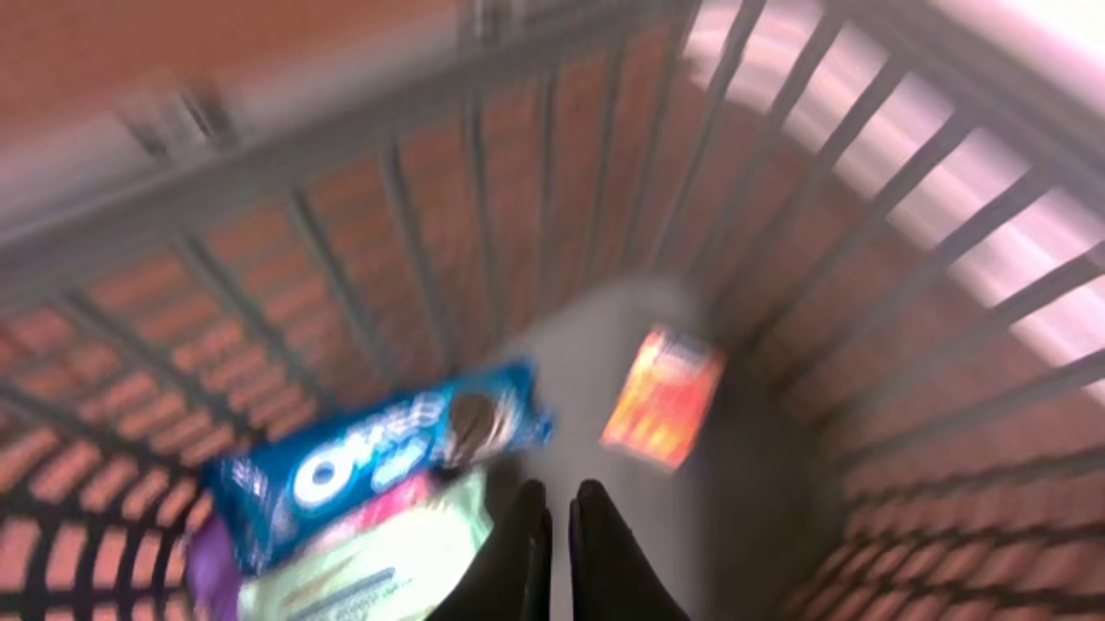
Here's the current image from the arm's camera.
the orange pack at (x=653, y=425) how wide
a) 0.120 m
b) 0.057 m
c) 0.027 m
b)
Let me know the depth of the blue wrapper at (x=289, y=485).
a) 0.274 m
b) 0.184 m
a)
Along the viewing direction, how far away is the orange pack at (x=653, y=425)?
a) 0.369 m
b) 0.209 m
a)
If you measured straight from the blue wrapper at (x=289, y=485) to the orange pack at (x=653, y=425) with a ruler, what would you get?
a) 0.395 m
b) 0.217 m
b)
